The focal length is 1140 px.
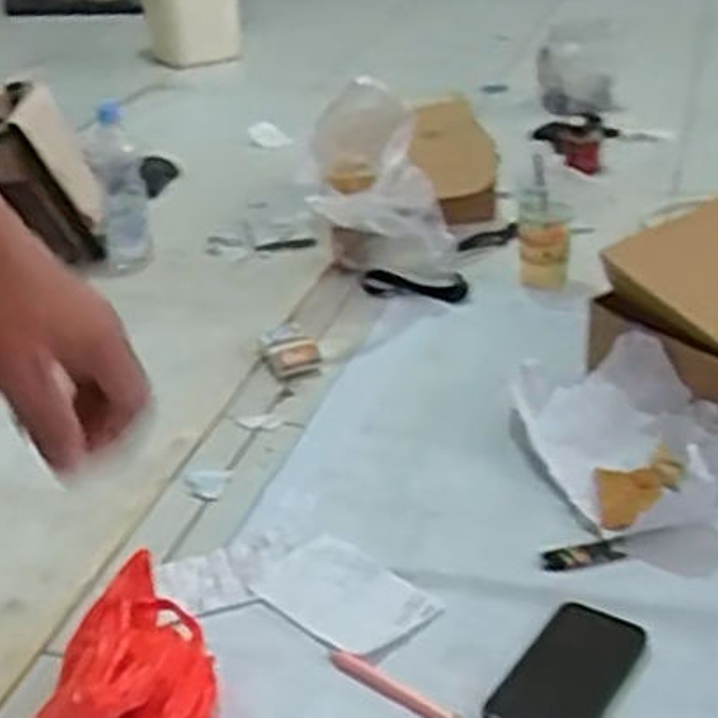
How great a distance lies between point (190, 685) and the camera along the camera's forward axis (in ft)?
2.799

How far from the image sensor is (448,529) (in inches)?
43.27

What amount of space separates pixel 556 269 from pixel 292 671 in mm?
760

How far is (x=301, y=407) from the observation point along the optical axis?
1320mm

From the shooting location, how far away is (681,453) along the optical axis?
108.0 cm

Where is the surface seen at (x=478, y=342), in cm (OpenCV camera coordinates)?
(14.6, -2.0, 140.0)

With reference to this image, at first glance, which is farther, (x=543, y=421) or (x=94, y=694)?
(x=543, y=421)

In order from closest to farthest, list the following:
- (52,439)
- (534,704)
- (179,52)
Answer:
(52,439)
(534,704)
(179,52)

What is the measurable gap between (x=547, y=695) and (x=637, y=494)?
0.270 meters

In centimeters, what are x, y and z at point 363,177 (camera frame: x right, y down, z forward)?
(0.5, -23.7, 150.0)

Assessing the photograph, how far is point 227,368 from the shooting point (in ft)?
4.590

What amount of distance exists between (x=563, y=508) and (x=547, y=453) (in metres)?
0.074

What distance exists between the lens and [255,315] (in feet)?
4.929

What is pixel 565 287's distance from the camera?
4.916 feet

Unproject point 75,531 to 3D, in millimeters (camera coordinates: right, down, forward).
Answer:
(-283, 172, 1123)

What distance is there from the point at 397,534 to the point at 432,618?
0.404ft

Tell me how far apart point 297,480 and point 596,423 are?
12.35 inches

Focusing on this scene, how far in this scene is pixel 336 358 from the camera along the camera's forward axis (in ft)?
4.524

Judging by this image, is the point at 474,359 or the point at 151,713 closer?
the point at 151,713

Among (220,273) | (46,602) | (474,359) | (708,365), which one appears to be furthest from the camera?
(220,273)

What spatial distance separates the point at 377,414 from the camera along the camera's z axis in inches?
50.11

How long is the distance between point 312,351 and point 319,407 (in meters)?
0.098

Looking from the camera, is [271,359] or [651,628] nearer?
[651,628]
